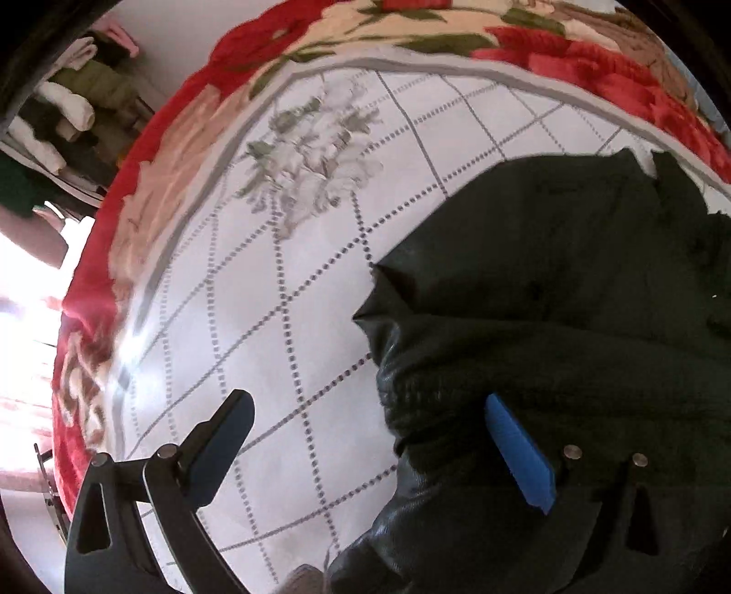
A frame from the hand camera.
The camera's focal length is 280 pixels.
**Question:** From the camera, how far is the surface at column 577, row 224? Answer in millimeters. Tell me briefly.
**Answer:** The surface at column 577, row 224 sits about 114 mm away.

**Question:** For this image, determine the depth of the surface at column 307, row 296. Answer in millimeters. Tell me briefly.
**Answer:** I'd estimate 156 mm.

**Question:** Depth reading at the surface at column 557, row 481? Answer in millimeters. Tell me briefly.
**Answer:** Roughly 51 mm from the viewpoint.

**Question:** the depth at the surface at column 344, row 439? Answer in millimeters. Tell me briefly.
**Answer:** Somewhere near 131 mm.

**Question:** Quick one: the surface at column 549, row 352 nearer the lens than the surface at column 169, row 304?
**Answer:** yes

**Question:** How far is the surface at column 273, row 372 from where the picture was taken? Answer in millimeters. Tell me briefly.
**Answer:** I'd estimate 149 mm.

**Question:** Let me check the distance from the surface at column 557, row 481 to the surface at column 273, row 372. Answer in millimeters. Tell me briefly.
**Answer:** Around 144 mm.

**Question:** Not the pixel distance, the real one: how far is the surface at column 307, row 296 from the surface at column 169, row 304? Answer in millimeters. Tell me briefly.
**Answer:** My estimate is 130 mm.

